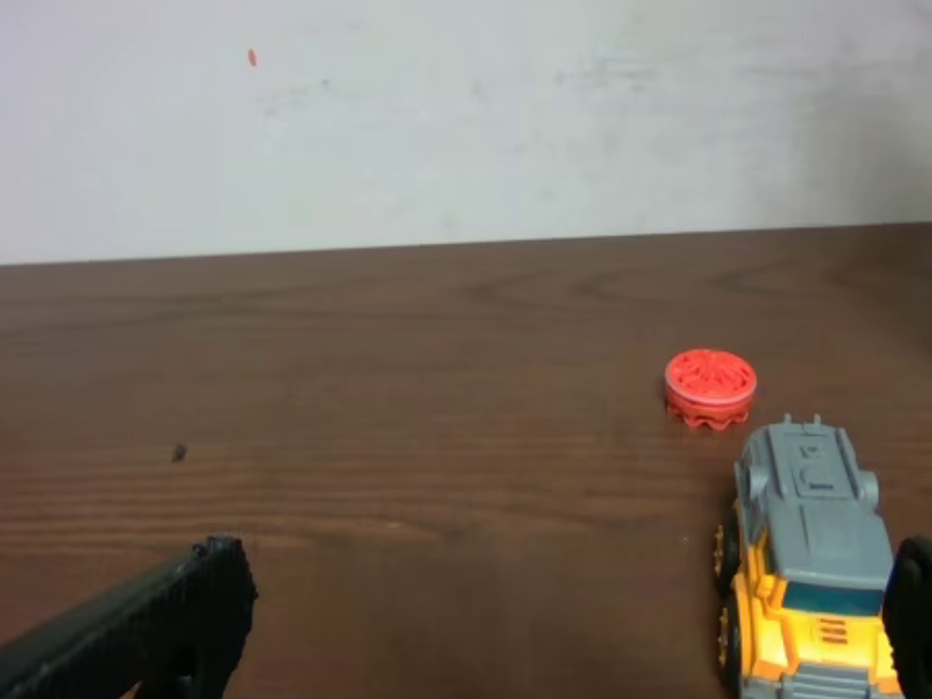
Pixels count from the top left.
**Suppose two grippers wait at opposite side edges of the image. Which one, right or left, has the longer reach to the truck at [802, 553]?
A. left
B. right**
A

**From the camera's view, which side of the gripper, left or right, is the same side the truck at [802, 553] is on?
A. right
B. left**
A

